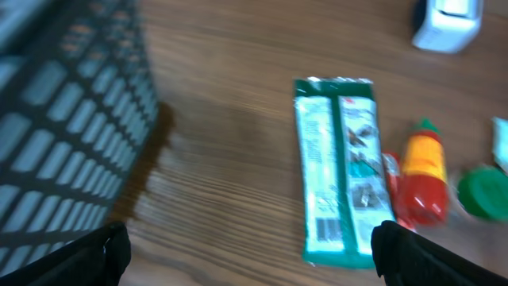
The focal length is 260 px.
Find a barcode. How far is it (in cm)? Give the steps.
Pixel: (327, 225)
Edges: (317, 229), (340, 229)
Size in pixels = 340 - 317 = 23 px
Actual size: about 3.2 cm
Depth = focal length * actual size / size in pixels = 260 * 3.2 / 23 = 36.2 cm
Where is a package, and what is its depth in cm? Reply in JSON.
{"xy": [348, 207], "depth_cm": 36.1}
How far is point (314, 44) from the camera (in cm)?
48.4
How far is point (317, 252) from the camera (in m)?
0.338
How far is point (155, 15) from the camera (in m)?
0.472
